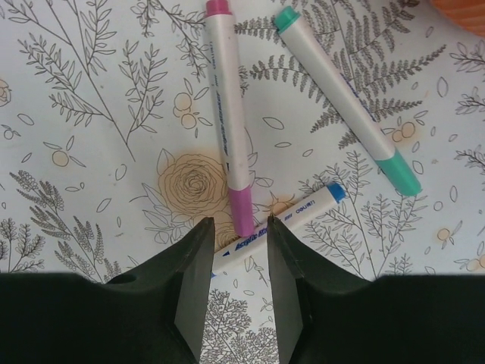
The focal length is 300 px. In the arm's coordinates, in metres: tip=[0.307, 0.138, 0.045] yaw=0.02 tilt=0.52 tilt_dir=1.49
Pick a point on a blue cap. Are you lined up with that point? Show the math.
Blue cap: at (334, 187)
Going straight down, the gripper lands at: (238, 203)
Gap right in the picture ≈ 0.055 m
Gap up in the picture ≈ 0.009 m
Picture right, in the arm's axes = (cos(yaw), sin(yaw)) = (cos(0.02), sin(0.02)) = (1.000, 0.020)
Picture up, in the arm's axes = (-sin(yaw), cos(yaw)) = (-0.020, 1.000)
Move = gap right · picture right + gap up · picture up = 0.055 · (1.000, 0.020) + 0.009 · (-0.020, 1.000) = (0.055, 0.010) m
New position = tip + move = (0.307, 0.138) + (0.055, 0.010) = (0.362, 0.148) m
Distance to move = √(0.055² + 0.010²) = 0.056 m
Lined up (within 0.02 m)? 0.056 ≥ 0.02, so no
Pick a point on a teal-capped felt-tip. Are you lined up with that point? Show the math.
Teal-capped felt-tip: at (395, 167)
Going straight down, the gripper lands at: (238, 203)
Gap right in the picture ≈ 0.086 m
Gap up in the picture ≈ 0.022 m
Picture right, in the arm's axes = (cos(yaw), sin(yaw)) = (cos(0.02), sin(0.02)) = (1.000, 0.020)
Picture up, in the arm's axes = (-sin(yaw), cos(yaw)) = (-0.020, 1.000)
Move = gap right · picture right + gap up · picture up = 0.086 · (1.000, 0.020) + 0.022 · (-0.020, 1.000) = (0.086, 0.024) m
New position = tip + move = (0.307, 0.138) + (0.086, 0.024) = (0.393, 0.162) m
Distance to move = √(0.086² + 0.024²) = 0.089 m
Lined up (within 0.02 m)? 0.089 ≥ 0.02, so no
